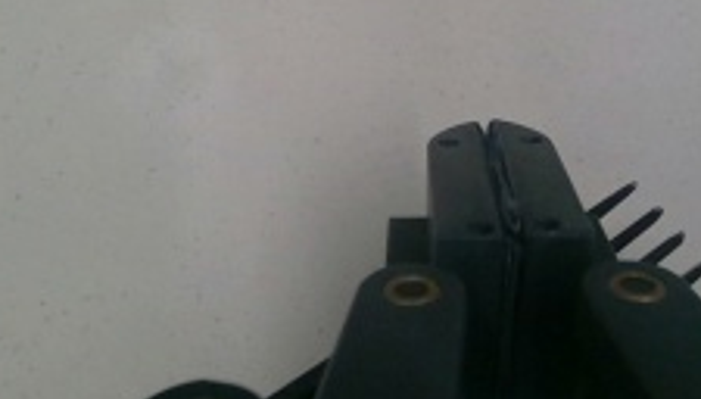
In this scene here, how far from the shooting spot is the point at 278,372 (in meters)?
0.129

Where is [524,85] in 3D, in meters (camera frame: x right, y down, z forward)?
(0.037, -0.024, 0.139)

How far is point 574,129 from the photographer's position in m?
0.136

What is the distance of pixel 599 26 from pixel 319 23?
0.200ft

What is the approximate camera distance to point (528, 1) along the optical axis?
142mm

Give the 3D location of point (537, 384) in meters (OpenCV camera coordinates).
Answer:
(0.022, 0.022, 0.080)

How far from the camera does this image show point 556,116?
0.137 meters

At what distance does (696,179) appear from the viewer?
13.2 cm

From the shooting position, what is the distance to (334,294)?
0.131 meters

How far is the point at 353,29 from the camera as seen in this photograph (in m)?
0.142

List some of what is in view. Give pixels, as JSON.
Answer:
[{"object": "dark tines", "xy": [643, 229]}]

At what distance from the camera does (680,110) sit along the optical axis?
0.135m
